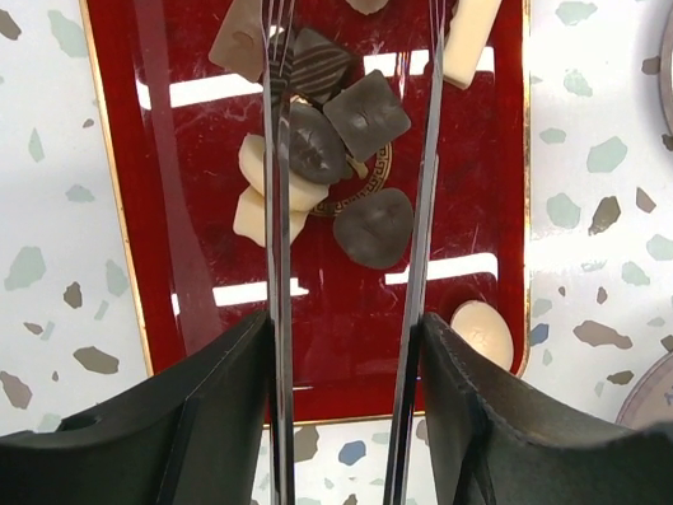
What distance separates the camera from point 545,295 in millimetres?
230

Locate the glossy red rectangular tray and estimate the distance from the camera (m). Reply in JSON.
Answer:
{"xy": [172, 182], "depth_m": 0.219}

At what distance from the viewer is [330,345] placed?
23.7 centimetres

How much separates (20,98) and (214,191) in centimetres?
8.8

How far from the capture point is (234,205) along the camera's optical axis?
221mm

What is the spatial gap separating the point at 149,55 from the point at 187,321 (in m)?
0.117

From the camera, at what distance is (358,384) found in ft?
0.788

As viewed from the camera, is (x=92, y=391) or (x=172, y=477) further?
(x=92, y=391)

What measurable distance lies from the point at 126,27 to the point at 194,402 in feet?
0.586

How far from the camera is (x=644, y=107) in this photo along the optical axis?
207 mm

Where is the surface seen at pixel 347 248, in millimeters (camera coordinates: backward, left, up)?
(-205, -5, 2)

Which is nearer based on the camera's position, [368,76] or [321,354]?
[368,76]

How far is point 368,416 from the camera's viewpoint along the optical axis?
22.5 cm

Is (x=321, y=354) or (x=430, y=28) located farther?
(x=321, y=354)

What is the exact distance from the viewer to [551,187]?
0.714ft

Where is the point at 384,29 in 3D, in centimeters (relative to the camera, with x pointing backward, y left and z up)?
(-20.1, -2.0, 9.2)

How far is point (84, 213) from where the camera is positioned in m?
0.226

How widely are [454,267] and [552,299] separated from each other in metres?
0.052
